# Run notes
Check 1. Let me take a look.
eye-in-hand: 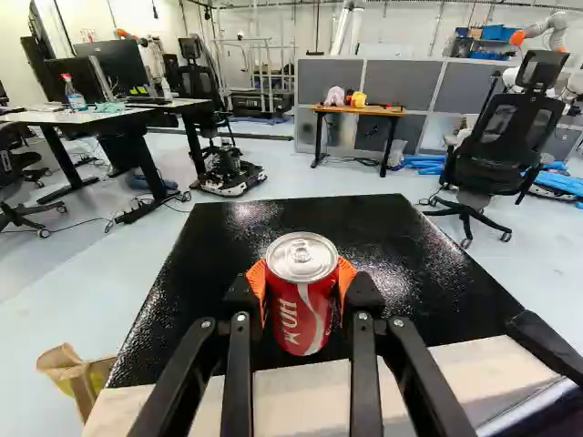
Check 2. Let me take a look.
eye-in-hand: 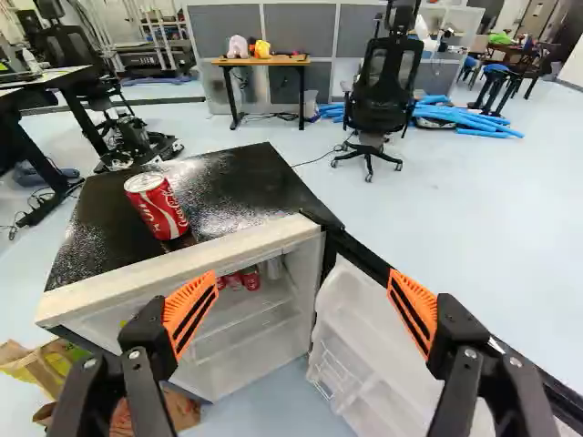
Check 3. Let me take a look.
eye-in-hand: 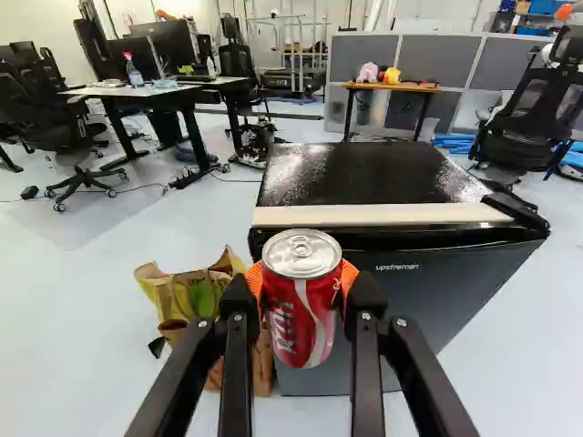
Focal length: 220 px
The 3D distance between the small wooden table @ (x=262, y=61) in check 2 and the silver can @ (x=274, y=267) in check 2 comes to 2.4 metres.
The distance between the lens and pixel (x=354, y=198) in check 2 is 1.8 metres.
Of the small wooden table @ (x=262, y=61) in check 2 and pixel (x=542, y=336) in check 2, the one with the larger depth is the small wooden table @ (x=262, y=61) in check 2.
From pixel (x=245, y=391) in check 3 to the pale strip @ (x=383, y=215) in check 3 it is 0.3 metres.
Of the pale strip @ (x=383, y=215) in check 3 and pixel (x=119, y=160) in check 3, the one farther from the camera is pixel (x=119, y=160) in check 3.
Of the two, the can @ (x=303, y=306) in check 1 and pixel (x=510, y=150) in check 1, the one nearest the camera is the can @ (x=303, y=306) in check 1.
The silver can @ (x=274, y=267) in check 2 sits 0.7 metres from the camera.
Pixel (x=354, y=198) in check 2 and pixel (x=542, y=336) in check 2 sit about 1.3 metres from each other.
